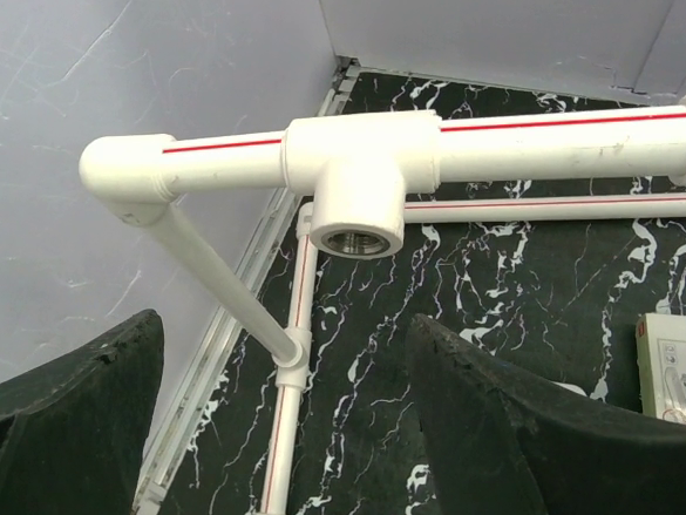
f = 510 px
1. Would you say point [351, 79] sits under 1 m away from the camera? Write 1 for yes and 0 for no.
1
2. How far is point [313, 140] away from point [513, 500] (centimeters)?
15.8 cm
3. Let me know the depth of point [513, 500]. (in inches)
3.2 in
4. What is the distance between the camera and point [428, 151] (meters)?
0.200 m
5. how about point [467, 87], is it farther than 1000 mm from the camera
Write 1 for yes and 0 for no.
0
